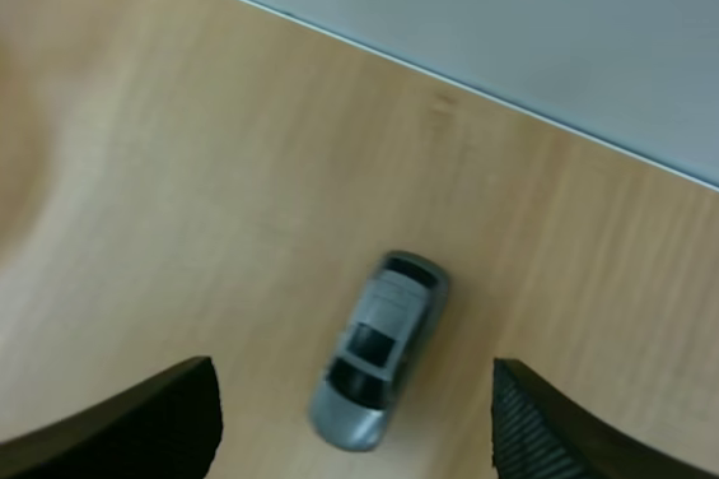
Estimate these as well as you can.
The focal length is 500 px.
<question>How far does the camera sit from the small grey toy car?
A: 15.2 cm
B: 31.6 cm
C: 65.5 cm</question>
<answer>A</answer>
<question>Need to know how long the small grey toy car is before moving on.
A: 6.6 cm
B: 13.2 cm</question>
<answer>A</answer>
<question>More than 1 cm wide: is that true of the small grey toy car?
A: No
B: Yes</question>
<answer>B</answer>
